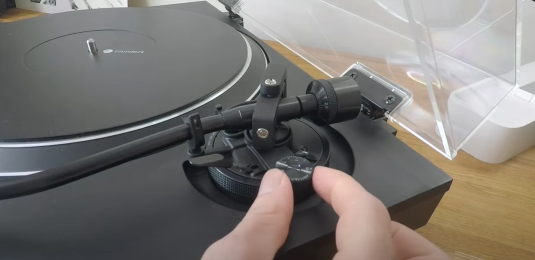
(1) Checking: how far is the anti-skate dial at pixel (298,174) from my camera right now?
Solution: 39.8 centimetres.
